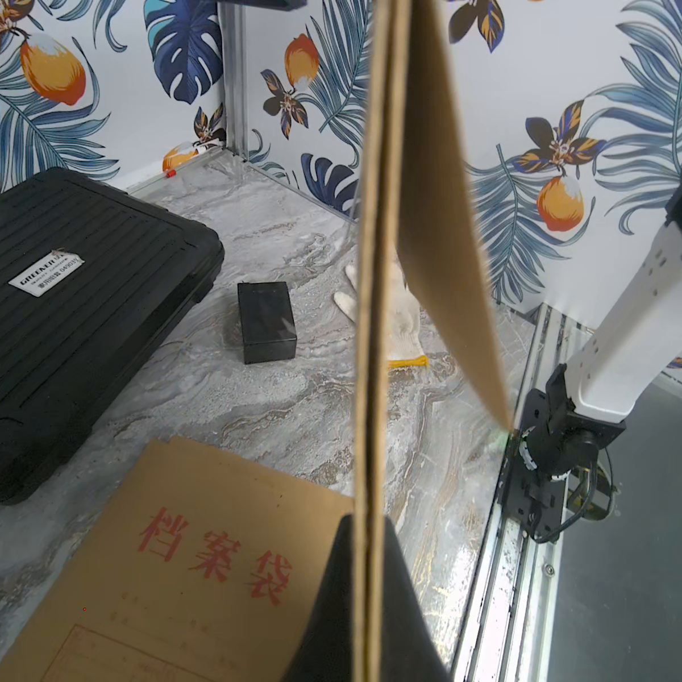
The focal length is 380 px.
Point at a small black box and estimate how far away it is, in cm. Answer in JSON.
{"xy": [265, 321], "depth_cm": 51.1}
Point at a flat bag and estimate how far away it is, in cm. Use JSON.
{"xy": [186, 561], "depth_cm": 36.8}
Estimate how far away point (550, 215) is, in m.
0.629
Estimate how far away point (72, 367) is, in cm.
38.0
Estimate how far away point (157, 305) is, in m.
0.449
